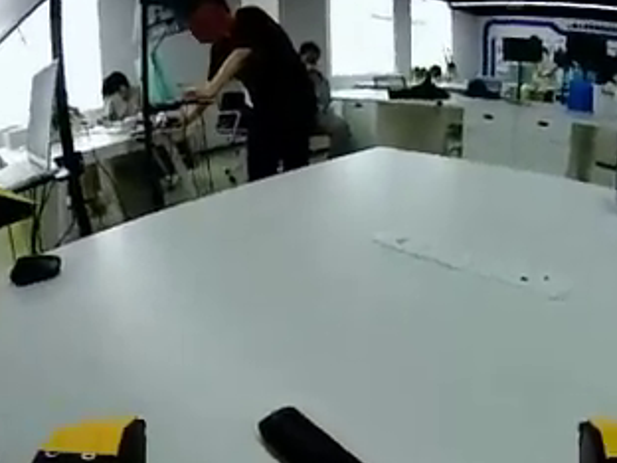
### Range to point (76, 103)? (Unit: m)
About 3.790m

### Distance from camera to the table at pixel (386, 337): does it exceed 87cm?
No

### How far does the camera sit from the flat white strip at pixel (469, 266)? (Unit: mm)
About 530mm

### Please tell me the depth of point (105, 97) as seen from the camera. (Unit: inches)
About 137.3in

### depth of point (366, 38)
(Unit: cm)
About 491.8cm

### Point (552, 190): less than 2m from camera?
Yes

